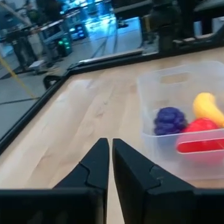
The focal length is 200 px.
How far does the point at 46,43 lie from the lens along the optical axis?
12.149ft

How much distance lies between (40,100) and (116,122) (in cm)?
27.9

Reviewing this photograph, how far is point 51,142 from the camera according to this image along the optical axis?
403 millimetres

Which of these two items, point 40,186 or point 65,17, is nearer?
point 40,186

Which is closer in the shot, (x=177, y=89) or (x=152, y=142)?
(x=152, y=142)

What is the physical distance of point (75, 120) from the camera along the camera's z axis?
45.7 cm

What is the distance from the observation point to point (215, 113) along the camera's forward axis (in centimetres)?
31.0

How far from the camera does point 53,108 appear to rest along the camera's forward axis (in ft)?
1.763

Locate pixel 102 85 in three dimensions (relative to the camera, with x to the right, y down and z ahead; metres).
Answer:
(-0.030, -0.077, 0.592)

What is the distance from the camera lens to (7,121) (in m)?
2.413

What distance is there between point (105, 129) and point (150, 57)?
1.210ft

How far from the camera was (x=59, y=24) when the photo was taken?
12.975 feet

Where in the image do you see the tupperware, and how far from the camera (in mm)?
(160, 155), 240 mm

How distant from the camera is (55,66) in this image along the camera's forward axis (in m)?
3.584

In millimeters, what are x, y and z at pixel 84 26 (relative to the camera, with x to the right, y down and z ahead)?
(-606, -1849, 4325)

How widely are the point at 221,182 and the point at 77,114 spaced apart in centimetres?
32.2

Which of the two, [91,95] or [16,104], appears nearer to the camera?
[91,95]

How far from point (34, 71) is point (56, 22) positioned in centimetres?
108.7
